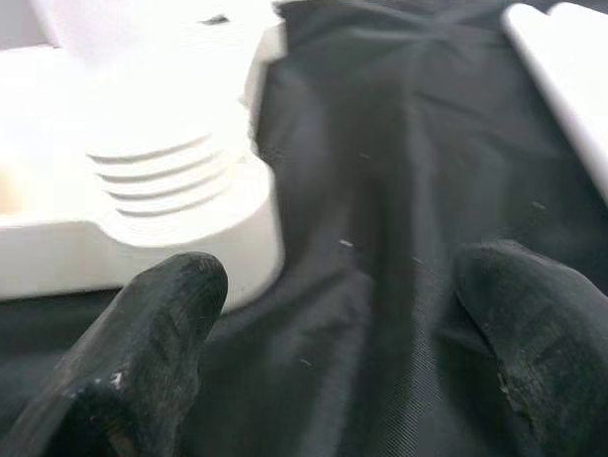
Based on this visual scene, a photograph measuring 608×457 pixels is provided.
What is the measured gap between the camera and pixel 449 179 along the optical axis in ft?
0.57

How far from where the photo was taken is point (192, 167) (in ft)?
0.38

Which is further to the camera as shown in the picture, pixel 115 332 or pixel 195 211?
pixel 195 211

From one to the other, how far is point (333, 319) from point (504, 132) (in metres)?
0.14

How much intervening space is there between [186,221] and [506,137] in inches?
6.51

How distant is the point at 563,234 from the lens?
5.58 inches

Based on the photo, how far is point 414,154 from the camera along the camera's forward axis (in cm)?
19.5

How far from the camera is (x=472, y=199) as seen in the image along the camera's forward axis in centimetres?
16.2

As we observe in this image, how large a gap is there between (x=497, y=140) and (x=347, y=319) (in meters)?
0.13

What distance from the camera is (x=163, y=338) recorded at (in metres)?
0.07

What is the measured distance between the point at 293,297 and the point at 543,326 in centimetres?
8.3

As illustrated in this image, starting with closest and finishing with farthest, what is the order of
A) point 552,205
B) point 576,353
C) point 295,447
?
point 576,353, point 295,447, point 552,205

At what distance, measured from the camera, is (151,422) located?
2.46 inches

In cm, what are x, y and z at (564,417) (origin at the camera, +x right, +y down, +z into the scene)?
(4.2, 3.0, 6.4)

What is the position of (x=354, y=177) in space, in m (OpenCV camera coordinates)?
(0.024, -0.024, 0.192)

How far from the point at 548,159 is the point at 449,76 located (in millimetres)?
115

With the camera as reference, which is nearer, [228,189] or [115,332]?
[115,332]

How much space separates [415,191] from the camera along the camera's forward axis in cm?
16.9

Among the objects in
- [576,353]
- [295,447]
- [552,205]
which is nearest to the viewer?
[576,353]

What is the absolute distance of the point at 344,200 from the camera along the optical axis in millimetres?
179

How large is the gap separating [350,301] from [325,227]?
0.04 meters

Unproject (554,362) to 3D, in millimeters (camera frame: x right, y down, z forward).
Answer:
(41, 22, 66)

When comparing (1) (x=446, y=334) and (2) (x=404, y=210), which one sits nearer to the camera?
(1) (x=446, y=334)
